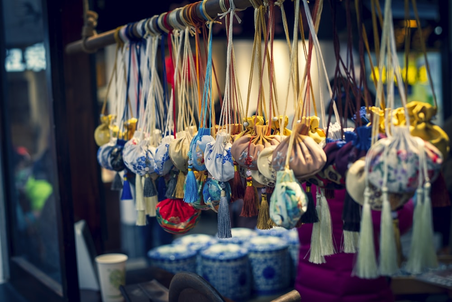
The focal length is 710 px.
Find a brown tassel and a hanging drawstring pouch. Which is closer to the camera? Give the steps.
Brown tassel: at (249, 200), depth ≈ 109.8 cm
Hanging drawstring pouch: at (177, 145), depth ≈ 121.7 cm
Compare the depths: 109.8 < 121.7
Closer: brown tassel
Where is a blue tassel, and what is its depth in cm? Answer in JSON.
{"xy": [224, 217], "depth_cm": 111.3}
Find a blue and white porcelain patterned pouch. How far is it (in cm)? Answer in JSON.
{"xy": [287, 200], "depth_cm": 96.0}
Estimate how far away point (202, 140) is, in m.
1.160
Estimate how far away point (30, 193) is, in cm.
194.8
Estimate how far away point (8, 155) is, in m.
2.035
